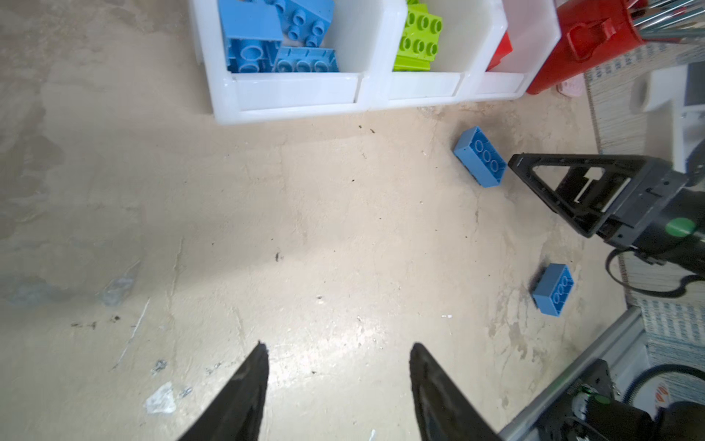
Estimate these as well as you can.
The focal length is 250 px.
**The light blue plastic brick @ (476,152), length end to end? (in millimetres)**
71

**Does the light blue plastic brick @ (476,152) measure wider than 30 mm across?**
yep

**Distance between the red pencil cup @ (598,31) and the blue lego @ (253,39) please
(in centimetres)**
40

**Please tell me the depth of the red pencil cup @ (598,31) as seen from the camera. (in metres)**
0.29

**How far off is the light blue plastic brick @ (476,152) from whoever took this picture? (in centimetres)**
28

